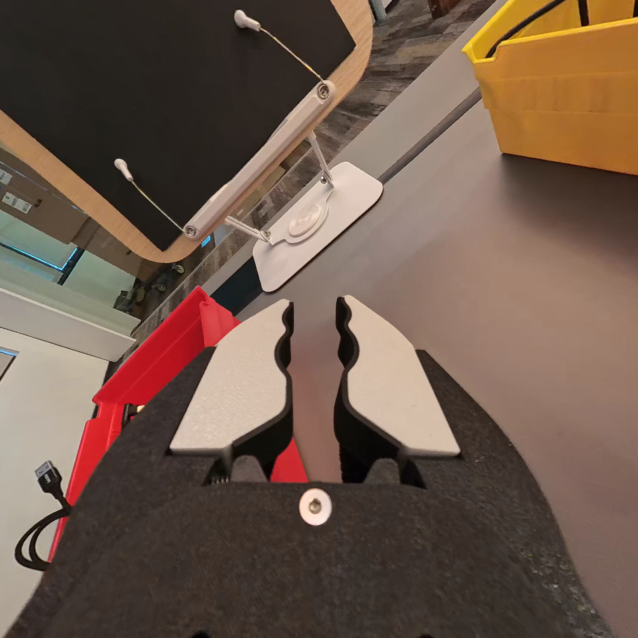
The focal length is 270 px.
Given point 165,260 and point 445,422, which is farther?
point 165,260

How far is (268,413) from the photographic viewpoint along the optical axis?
0.071 metres

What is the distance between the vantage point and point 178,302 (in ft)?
9.006

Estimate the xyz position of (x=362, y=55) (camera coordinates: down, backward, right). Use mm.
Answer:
(-250, -254, 41)

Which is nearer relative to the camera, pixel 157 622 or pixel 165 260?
pixel 157 622

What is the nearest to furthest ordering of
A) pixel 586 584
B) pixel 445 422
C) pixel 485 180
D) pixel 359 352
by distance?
pixel 445 422 → pixel 359 352 → pixel 586 584 → pixel 485 180

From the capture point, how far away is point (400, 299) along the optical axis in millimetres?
263

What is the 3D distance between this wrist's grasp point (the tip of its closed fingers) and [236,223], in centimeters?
29.3

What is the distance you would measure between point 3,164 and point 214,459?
3343 millimetres

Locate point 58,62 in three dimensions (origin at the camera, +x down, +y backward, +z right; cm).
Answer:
(-23.1, -24.1, -23.4)

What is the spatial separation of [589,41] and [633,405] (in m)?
0.203

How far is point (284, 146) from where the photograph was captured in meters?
0.272

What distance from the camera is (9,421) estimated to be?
6.875ft

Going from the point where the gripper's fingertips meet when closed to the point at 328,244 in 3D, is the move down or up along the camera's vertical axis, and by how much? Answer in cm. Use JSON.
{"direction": "up", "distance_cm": 9.6}

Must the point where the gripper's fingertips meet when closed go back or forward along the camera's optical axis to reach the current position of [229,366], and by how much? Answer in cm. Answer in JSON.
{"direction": "back", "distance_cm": 5.8}

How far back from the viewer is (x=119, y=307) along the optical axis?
3501 mm

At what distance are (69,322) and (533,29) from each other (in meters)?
3.539

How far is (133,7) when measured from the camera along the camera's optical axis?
0.229m

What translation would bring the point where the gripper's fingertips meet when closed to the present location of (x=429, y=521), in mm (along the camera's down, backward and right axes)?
(44, 96, 21)

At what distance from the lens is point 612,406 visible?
0.486 feet

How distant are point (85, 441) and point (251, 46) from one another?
435 millimetres

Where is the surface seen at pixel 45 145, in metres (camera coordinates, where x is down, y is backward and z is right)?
(-0.171, -0.264, -0.270)

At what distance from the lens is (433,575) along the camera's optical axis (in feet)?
0.136

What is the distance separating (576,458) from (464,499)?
15.1 centimetres

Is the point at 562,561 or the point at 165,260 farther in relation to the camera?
the point at 165,260

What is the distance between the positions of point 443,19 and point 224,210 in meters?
3.010

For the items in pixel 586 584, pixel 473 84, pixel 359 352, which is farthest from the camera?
pixel 473 84
